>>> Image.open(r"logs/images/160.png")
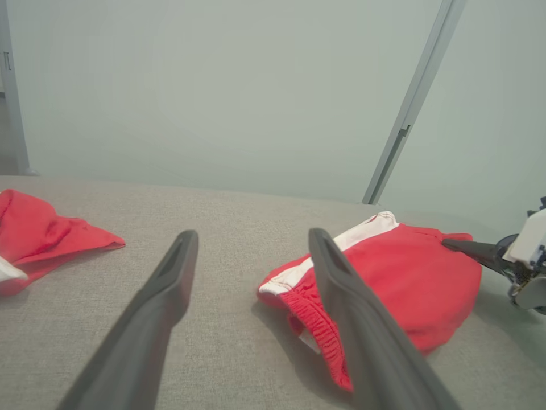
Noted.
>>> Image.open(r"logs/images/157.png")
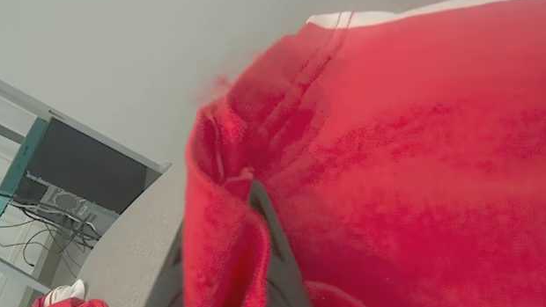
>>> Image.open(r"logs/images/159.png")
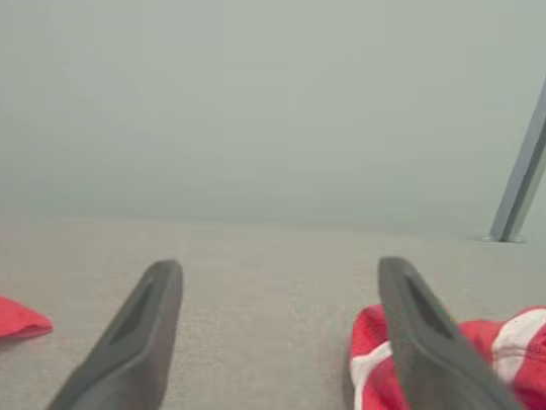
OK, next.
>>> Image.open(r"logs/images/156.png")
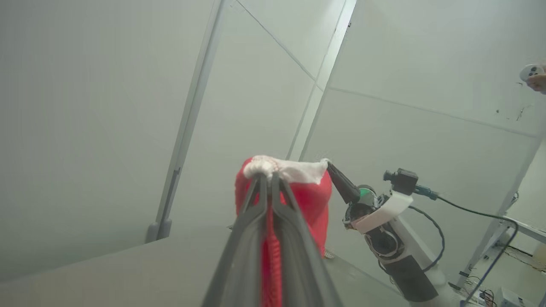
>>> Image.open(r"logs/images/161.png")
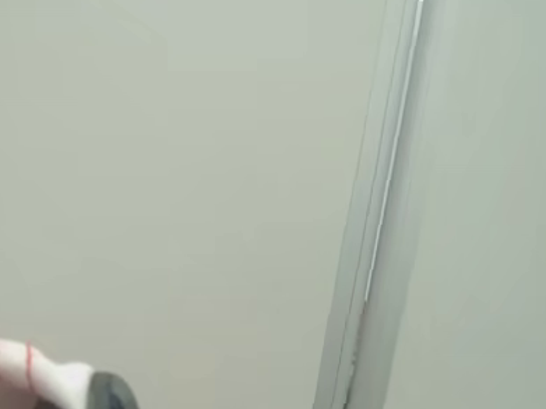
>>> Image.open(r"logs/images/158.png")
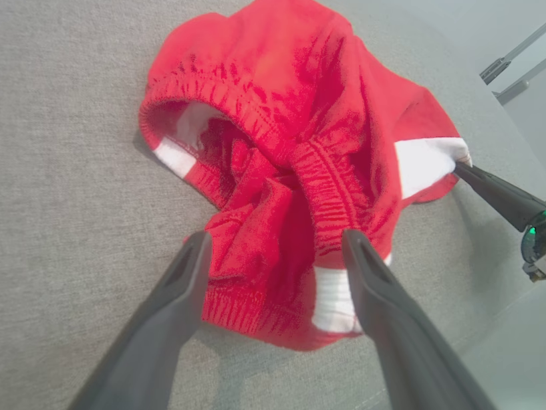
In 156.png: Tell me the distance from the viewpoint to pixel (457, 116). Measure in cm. Looking through the camera, pixel (457, 116) is about 84.9 centimeters away.
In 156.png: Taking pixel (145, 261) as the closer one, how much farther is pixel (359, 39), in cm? The extra depth of pixel (359, 39) over pixel (145, 261) is 45.6 centimeters.
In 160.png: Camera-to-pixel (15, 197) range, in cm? Looking through the camera, pixel (15, 197) is about 24.7 centimeters away.
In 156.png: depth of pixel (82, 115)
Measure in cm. From the lens, pixel (82, 115) is about 54.0 centimeters away.
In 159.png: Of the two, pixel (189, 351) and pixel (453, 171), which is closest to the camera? For pixel (189, 351) versus pixel (453, 171), closer to the camera is pixel (189, 351).
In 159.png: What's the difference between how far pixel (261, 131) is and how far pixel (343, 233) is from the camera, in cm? Seen from the camera, pixel (261, 131) lies further off than pixel (343, 233) by about 26.2 centimeters.
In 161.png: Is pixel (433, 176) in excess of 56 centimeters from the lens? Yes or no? yes
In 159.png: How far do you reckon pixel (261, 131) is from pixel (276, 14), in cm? Taking depth into account, pixel (261, 131) and pixel (276, 14) are 16.5 centimeters apart.
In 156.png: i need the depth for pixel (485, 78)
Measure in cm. The z-distance from the camera to pixel (485, 78) is 80.3 centimeters.
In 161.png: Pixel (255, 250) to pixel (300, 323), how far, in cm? The actual distance between pixel (255, 250) and pixel (300, 323) is close to 8.8 centimeters.
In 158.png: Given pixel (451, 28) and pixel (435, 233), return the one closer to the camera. Of pixel (451, 28) and pixel (435, 233), nearest the camera position is pixel (435, 233).
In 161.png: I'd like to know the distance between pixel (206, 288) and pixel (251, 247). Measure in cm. The distance separating pixel (206, 288) and pixel (251, 247) is roughly 6.2 centimeters.
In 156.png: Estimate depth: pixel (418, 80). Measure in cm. The camera sees pixel (418, 80) at a depth of 91.5 centimeters.
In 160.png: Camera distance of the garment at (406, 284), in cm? The distance between the lens and the garment at (406, 284) is 27.9 centimeters.
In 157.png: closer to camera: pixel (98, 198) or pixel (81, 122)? Between pixel (81, 122) and pixel (98, 198), the nearer to the camera turns out to be pixel (81, 122).
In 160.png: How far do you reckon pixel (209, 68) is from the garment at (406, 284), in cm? Pixel (209, 68) and the garment at (406, 284) are 60.4 centimeters apart.
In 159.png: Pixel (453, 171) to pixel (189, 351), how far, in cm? The vector from pixel (453, 171) to pixel (189, 351) has a length of 65.9 centimeters.
